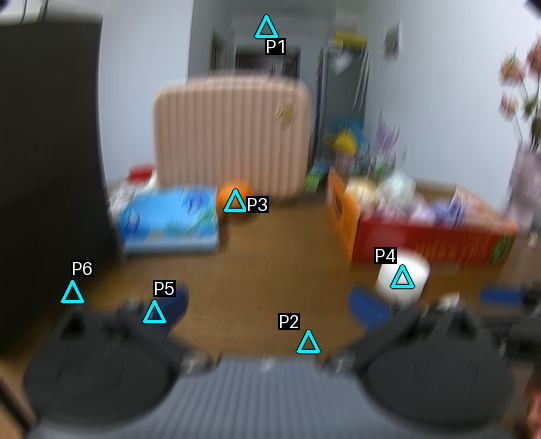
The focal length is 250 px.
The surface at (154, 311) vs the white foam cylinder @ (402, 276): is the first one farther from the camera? No
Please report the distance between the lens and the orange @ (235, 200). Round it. 40 cm
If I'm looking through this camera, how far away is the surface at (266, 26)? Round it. 339 cm
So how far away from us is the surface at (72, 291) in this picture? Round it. 22 cm
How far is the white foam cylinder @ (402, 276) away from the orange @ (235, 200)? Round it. 27 cm
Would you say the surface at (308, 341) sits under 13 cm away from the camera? No
